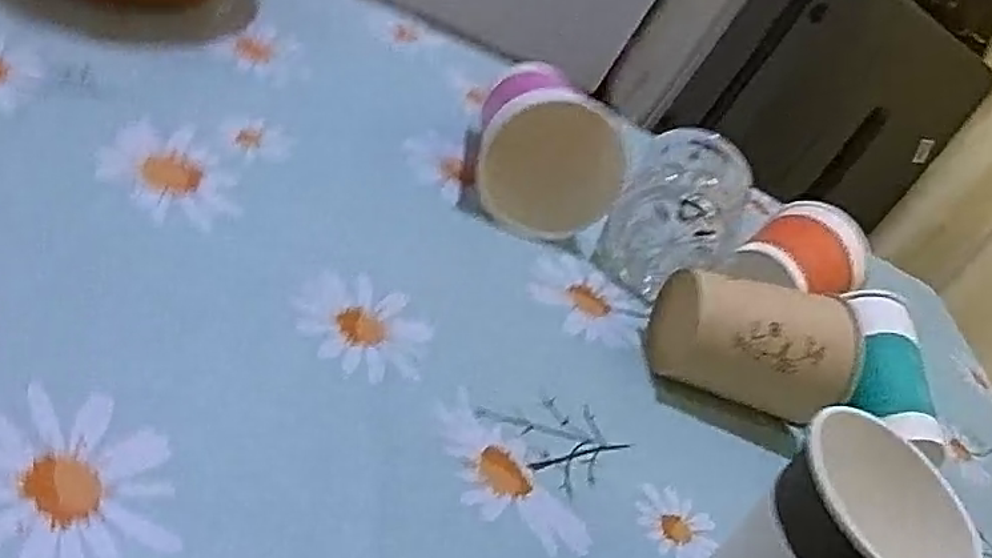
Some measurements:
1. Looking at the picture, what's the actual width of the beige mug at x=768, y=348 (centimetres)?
5.6cm
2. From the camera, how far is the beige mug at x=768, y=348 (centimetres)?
36.6cm
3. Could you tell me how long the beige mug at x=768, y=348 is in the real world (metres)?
0.102m
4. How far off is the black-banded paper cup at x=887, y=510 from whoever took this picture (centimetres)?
25.3cm
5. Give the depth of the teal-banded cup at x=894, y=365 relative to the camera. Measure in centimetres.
40.3cm
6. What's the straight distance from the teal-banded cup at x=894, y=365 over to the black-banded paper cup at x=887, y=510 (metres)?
0.167m
